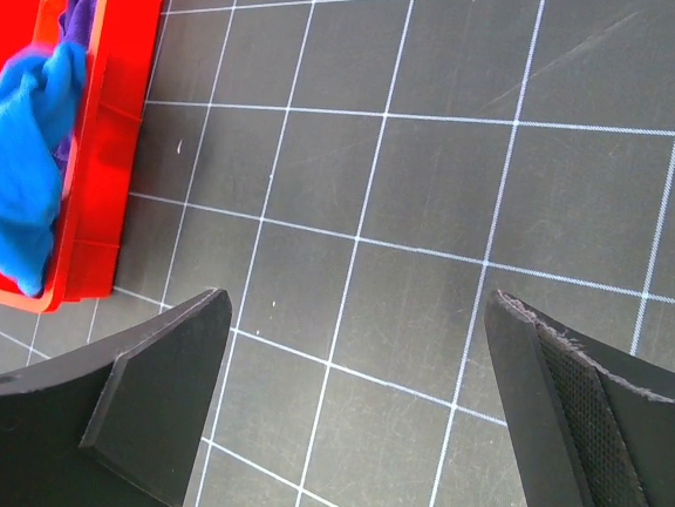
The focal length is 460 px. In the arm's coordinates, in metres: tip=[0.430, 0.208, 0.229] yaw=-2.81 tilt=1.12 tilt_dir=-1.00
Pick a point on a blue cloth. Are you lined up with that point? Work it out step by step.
Blue cloth: pixel (35, 95)
Spot straight below the gripper: (486, 321)
Gap right in the image ≈ -0.380 m
Gap up in the image ≈ 0.206 m
Image right, in the arm's axes = (cos(yaw), sin(yaw)) = (cos(-2.81), sin(-2.81)) = (-0.946, -0.326)
Image up, in the arm's axes = (-sin(yaw), cos(yaw)) = (0.326, -0.946)
Move = gap right × image right + gap up × image up = -0.380 × (-0.946, -0.326) + 0.206 × (0.326, -0.946) = (0.427, -0.071) m
New position = tip + move = (0.430, 0.208) + (0.427, -0.071) = (0.857, 0.137) m
Distance to move = √(0.427² + (-0.071)²) = 0.433 m
Lined up (within 0.02 m)? 0.433 ≥ 0.02, so no
